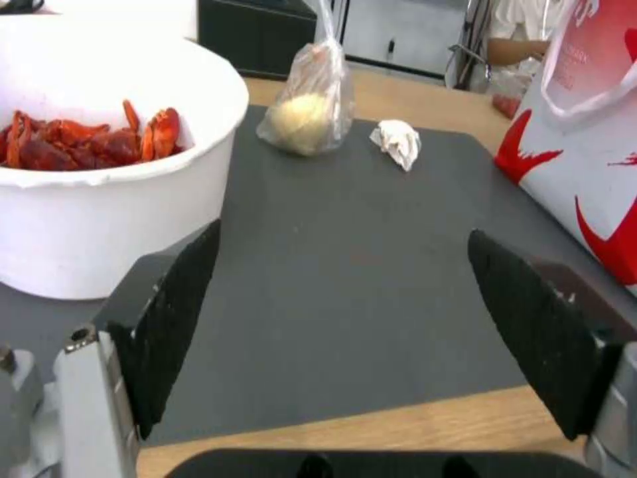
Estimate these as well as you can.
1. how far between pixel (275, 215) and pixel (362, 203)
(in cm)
Best guess: 11.0 cm.
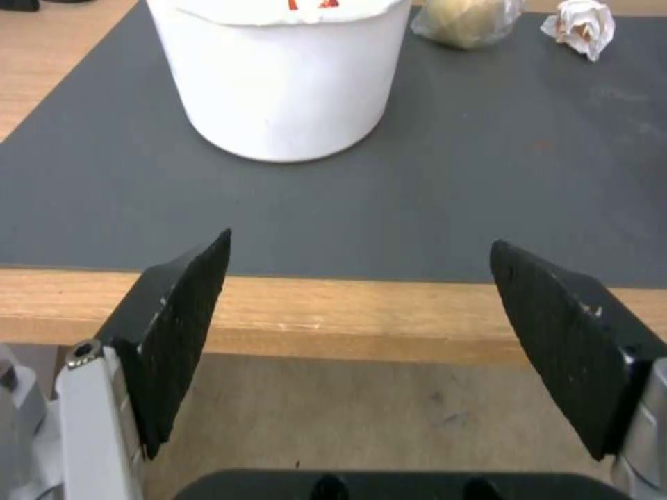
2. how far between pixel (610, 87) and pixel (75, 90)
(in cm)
Best guess: 53.1 cm.
